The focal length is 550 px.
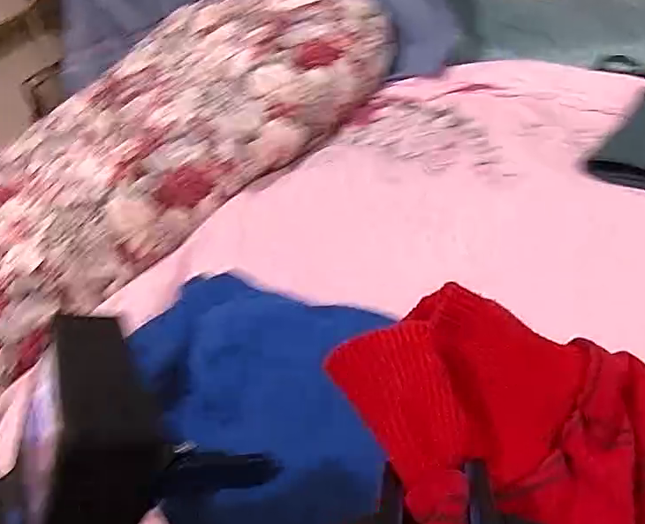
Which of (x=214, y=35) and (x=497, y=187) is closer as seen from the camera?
(x=497, y=187)

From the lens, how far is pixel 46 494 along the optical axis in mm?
129

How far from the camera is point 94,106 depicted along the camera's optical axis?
0.847 m

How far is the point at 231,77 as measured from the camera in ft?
2.363

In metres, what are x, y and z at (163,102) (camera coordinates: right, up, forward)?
(-0.234, 0.231, 0.741)

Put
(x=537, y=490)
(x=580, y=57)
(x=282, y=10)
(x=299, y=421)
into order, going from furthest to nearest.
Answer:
(x=282, y=10) → (x=580, y=57) → (x=299, y=421) → (x=537, y=490)

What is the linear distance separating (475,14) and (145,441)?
811mm

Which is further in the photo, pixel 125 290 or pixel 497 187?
pixel 125 290

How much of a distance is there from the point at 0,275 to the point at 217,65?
41.8 centimetres

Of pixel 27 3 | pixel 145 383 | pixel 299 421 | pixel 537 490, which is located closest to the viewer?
pixel 537 490

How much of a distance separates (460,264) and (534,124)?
27.4cm

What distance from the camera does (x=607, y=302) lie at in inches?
12.54

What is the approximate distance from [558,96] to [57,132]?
74.9 centimetres

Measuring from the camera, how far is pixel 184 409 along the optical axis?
1.099 ft

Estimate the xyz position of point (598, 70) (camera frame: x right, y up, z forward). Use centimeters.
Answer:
(35.0, 26.9, 62.8)

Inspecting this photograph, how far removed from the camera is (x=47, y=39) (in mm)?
2138

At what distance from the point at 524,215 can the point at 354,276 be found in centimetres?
15.2

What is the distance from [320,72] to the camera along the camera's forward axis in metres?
0.739

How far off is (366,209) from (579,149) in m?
0.226

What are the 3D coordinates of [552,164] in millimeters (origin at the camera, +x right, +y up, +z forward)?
(221, 101, 496)

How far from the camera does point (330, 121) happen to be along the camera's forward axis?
2.528 ft

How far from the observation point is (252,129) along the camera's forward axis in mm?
685

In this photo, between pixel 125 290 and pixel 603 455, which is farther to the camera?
pixel 125 290
